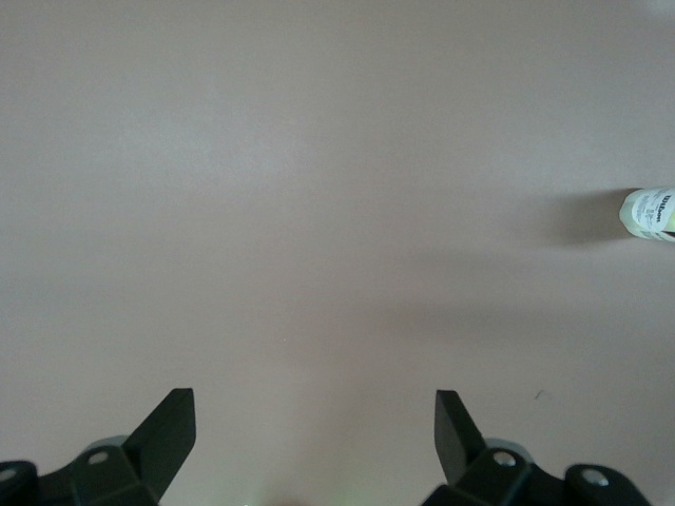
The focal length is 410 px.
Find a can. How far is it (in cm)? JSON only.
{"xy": [650, 213], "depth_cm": 53.7}
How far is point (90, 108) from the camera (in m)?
0.595
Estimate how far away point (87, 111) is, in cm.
59.5
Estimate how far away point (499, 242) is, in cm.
61.7
